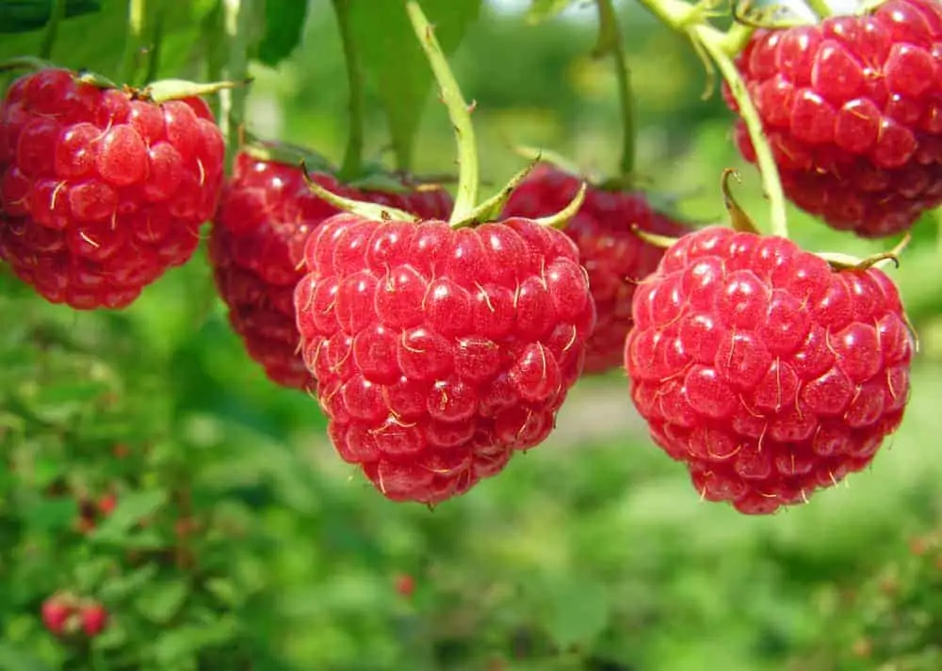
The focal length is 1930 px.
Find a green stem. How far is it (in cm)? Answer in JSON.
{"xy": [751, 127], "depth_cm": 14.9}
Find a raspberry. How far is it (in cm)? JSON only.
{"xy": [442, 343], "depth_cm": 13.7}
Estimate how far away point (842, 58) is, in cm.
15.2
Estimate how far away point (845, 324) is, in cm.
14.3
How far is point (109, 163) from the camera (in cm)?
14.1
